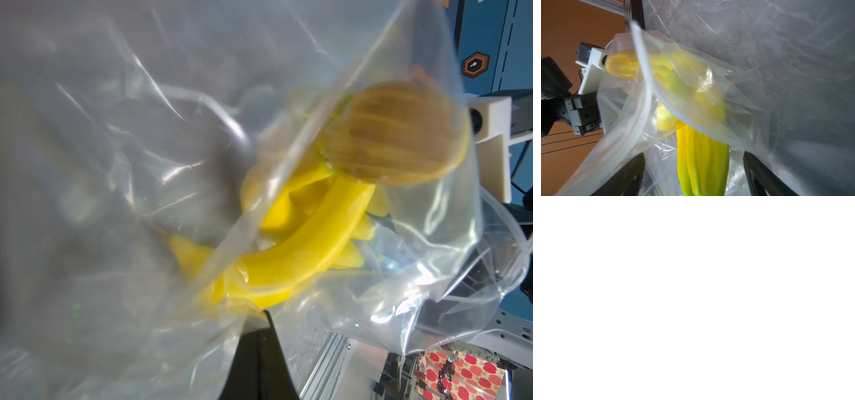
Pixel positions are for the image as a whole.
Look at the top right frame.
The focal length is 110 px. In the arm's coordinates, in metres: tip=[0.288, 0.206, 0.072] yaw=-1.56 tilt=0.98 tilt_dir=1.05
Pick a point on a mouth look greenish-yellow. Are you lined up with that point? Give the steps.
Mouth look greenish-yellow: pixel (702, 161)
Spot straight below the gripper: (700, 155)
Error right in the picture ≈ 0.001 m
Error up in the picture ≈ -0.004 m
Picture right, in the arm's axes = (cos(yaw), sin(yaw)) = (cos(-1.56), sin(-1.56)) = (0.011, -1.000)
Picture up, in the arm's axes = (-sin(yaw), cos(yaw)) = (1.000, 0.011)
Move = error right × picture right + error up × picture up = 0.001 × (0.011, -1.000) + (-0.004) × (1.000, 0.011) = (-0.004, -0.001) m
Goal = tip + move = (0.288, 0.206) + (-0.004, -0.001) = (0.284, 0.205) m
Length of the move = √((-0.004)² + (-0.001)²) = 0.004 m
Lined up (within 0.02 m)? 0.004 < 0.02, so yes
